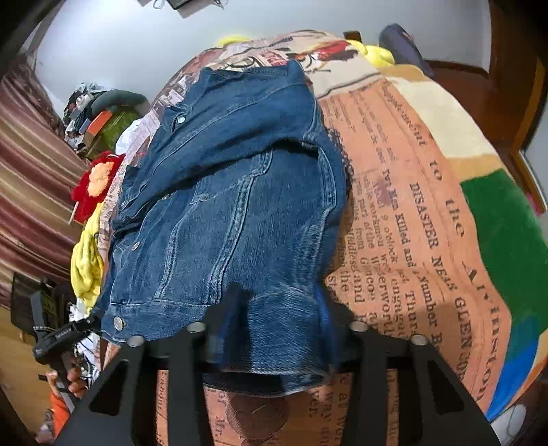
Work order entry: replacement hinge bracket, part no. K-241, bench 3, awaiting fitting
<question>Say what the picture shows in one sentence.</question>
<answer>The picture shows blue jeans laid out on a printed bedspread, with dark gripper parts in the foreground.</answer>
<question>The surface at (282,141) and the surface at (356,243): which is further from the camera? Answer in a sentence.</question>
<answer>Of the surface at (282,141) and the surface at (356,243), the more distant from the viewpoint is the surface at (282,141).</answer>
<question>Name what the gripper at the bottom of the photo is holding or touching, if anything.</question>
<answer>Apparently the blue denim jeans</answer>
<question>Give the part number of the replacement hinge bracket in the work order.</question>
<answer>K-241</answer>
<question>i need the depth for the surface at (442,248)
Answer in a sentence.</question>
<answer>Relative to the camera, the surface at (442,248) sits at a depth of 13.0 centimetres.</answer>
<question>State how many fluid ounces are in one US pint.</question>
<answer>There are 16 US fluid ounces in one US pint.</answer>
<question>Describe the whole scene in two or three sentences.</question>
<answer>A pair of blue denim jeans lies partly folded on a bed covered with a colourful bedspread printed with text. Dark gripper parts reach in from the bottom edge, and another device is visible at the lower left. Brown curtains hang on the left, and assorted items lie along the far side of the bed.</answer>
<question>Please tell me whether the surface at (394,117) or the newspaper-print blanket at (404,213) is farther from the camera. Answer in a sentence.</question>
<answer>Of the surface at (394,117) and the newspaper-print blanket at (404,213), the one with the larger depth is the surface at (394,117).</answer>
